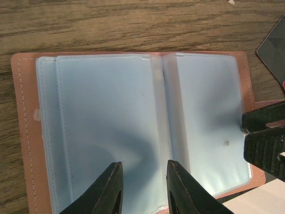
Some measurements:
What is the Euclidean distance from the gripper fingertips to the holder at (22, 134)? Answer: 70 mm
